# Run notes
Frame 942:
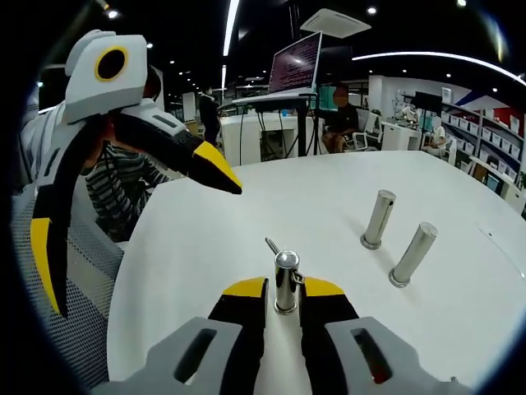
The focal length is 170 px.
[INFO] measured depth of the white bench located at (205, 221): 8.9 inches
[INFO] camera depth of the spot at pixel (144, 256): 6.5 inches
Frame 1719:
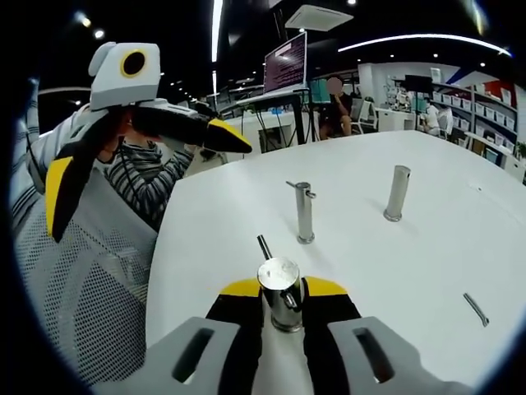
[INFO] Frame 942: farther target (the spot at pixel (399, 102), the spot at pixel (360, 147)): the spot at pixel (399, 102)
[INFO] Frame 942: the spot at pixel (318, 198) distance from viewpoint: 10.5 inches
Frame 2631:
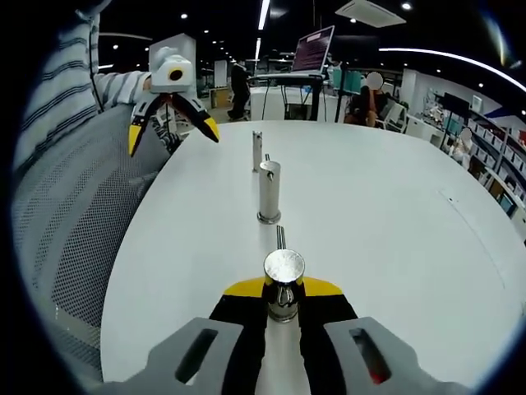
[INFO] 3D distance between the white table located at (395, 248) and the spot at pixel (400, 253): 0.4 inches
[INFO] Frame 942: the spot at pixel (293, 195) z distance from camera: 11.0 inches
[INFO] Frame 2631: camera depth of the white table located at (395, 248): 6.2 inches
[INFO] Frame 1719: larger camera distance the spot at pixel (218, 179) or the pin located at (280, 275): the spot at pixel (218, 179)
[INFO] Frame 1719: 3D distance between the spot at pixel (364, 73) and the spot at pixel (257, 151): 202.9 inches
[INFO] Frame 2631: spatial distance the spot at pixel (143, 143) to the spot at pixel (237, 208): 10.4 inches
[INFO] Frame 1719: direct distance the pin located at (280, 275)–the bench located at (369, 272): 3.9 inches
